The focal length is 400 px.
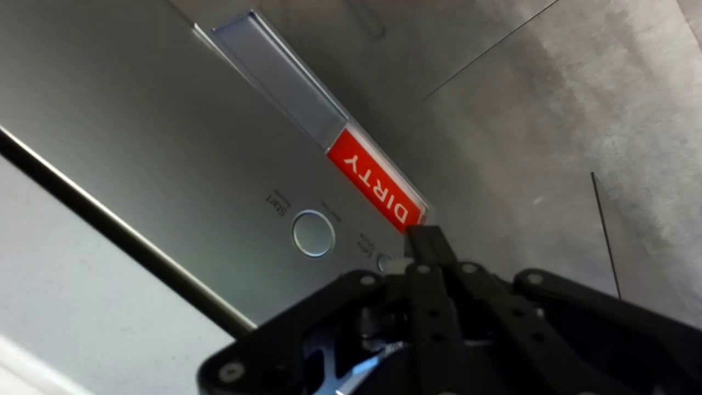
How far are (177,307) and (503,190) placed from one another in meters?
0.90

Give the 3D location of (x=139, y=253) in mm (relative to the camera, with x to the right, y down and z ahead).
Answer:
(-75, 19, 141)

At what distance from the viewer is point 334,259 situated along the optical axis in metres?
0.19

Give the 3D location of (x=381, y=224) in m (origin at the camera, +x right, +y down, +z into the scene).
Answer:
(0.015, 0.013, 0.218)

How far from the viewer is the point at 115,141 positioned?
0.15m

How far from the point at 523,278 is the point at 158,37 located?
17.4cm

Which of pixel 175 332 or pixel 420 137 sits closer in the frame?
pixel 175 332

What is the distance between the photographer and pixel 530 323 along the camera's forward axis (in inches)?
3.70

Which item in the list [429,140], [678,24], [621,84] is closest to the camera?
[678,24]

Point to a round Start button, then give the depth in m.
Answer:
(312, 233), 0.184 m

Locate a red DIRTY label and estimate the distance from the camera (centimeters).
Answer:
[378,180], 24.5 centimeters

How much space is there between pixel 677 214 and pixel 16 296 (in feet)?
3.61

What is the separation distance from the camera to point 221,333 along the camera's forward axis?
14.7 cm

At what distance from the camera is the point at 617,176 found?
33.85 inches

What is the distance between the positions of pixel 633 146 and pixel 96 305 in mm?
956

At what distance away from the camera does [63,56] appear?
147 millimetres

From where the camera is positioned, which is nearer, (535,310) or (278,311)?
(535,310)

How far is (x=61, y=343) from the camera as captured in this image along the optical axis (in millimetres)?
115

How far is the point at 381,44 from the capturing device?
0.82 m
